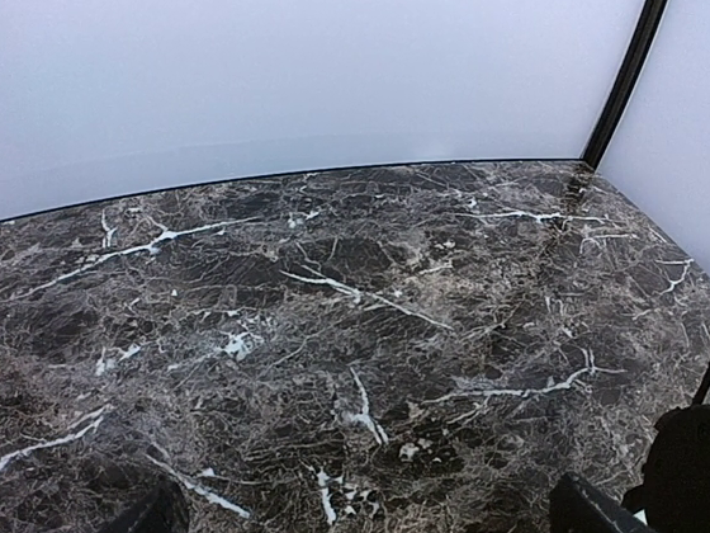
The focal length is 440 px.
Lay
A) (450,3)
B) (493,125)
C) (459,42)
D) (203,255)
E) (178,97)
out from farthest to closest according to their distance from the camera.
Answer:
(493,125) > (459,42) > (450,3) > (178,97) > (203,255)

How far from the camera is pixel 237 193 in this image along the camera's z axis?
0.50 m

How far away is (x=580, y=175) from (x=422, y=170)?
32.8 centimetres

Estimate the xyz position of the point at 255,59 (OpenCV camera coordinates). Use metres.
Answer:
(-0.115, -0.239, 0.456)

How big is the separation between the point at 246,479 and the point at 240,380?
8.1 centimetres

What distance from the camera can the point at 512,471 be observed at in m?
0.29

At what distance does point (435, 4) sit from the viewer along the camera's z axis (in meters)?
0.49

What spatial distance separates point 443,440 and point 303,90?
423mm

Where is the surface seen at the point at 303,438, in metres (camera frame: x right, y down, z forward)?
(-0.037, 0.123, 0.294)

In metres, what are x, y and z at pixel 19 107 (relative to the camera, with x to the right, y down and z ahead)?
(-0.374, -0.180, 0.364)

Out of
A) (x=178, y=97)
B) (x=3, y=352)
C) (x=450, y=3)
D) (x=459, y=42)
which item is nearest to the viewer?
(x=3, y=352)

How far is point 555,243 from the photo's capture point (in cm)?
52.8

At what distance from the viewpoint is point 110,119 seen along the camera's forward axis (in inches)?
16.88

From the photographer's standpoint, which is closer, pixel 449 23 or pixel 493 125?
pixel 449 23

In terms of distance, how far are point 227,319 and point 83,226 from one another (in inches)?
8.69

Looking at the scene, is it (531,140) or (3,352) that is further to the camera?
(531,140)

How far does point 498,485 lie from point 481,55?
1.818 ft

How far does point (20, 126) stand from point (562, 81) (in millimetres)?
807

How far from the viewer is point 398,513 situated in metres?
0.26

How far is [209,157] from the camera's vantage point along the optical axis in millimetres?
517

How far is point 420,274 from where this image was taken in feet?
1.45

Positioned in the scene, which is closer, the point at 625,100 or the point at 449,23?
the point at 449,23

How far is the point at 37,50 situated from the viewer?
33.6 cm
